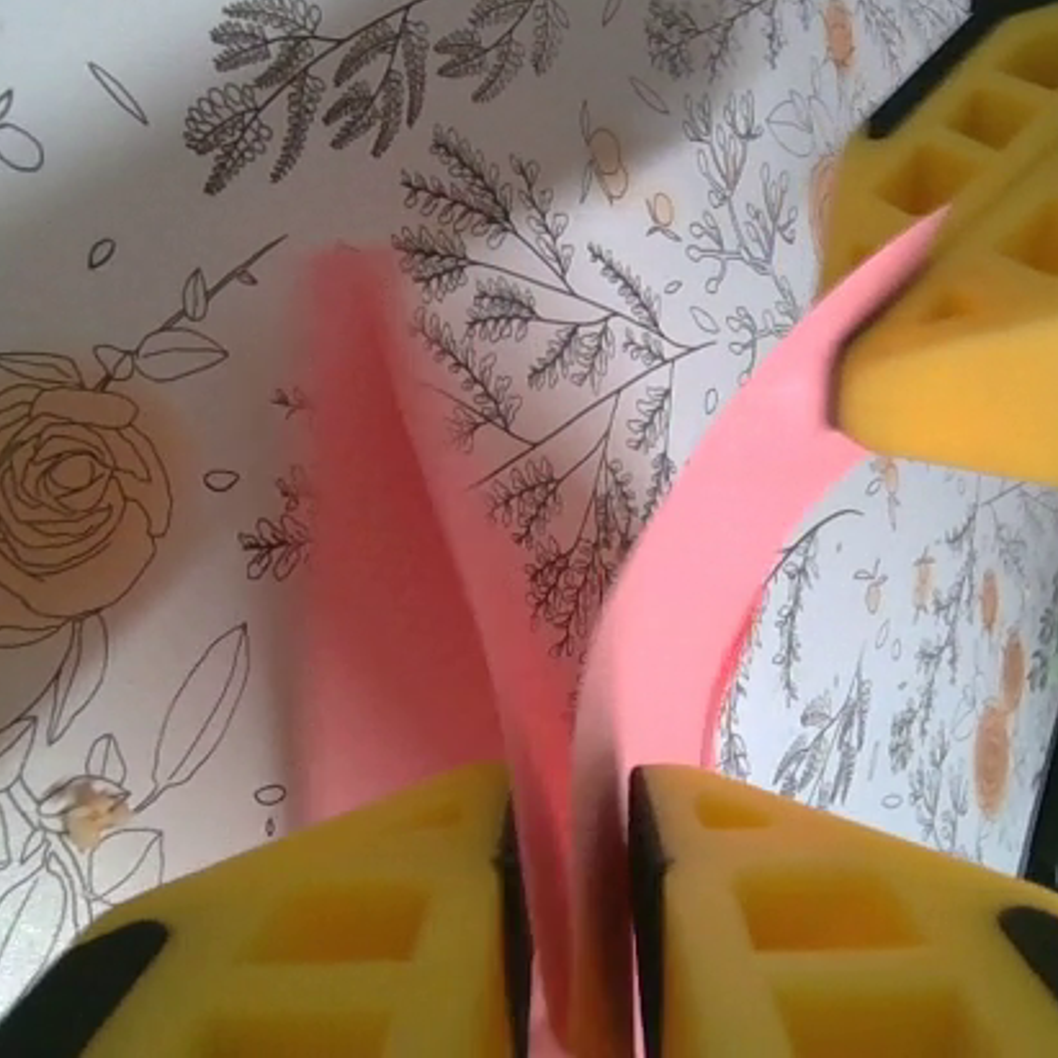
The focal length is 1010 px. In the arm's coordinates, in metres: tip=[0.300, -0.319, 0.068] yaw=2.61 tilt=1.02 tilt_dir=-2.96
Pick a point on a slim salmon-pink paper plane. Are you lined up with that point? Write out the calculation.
Slim salmon-pink paper plane: at (428, 678)
Spot straight below the gripper: (584, 808)
Gap right in the picture ≈ 0.028 m (measured in the arm's xy plane; from this camera angle, the point appears left of the landing spot)
Gap up in the picture ≈ 0.007 m
Picture right, in the arm's axes = (cos(yaw), sin(yaw)) = (cos(2.61), sin(2.61)) = (-0.862, 0.507)
Picture up, in the arm's axes = (-sin(yaw), cos(yaw)) = (-0.507, -0.862)
Move = gap right × picture right + gap up × picture up = 0.028 × (-0.862, 0.507) + 0.007 × (-0.507, -0.862) = (-0.028, 0.008) m
Goal = tip + move = (0.300, -0.319) + (-0.028, 0.008) = (0.272, -0.311) m
Distance to move = √((-0.028)² + 0.008²) = 0.029 m
Lined up (within 0.02 m)? 0.029 ≥ 0.02, so no
